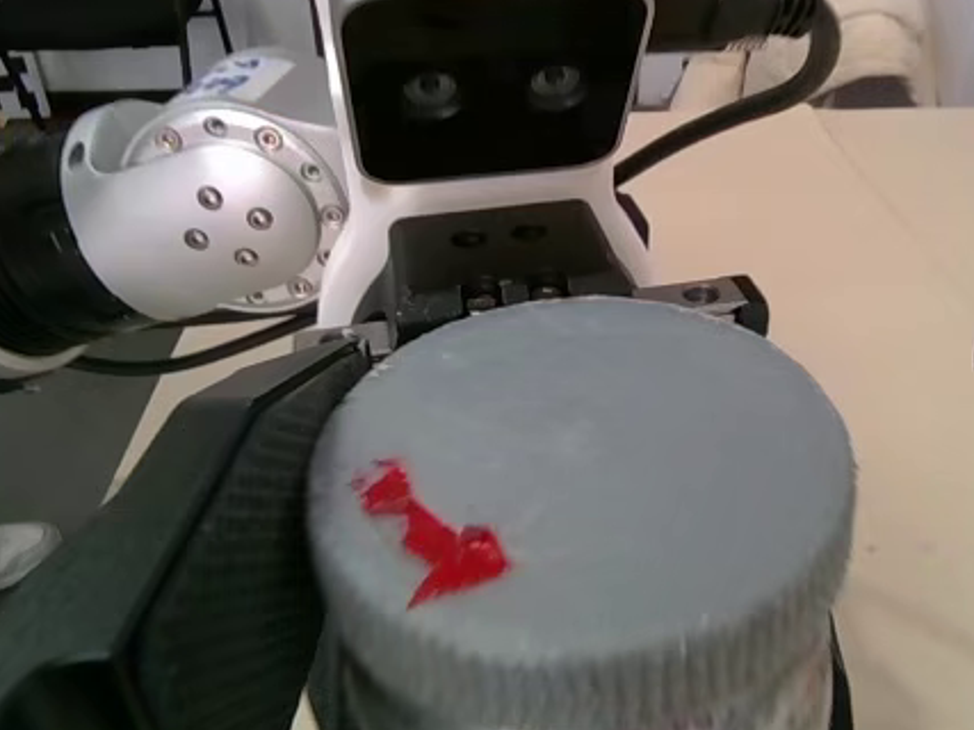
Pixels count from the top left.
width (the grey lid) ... 4 centimetres
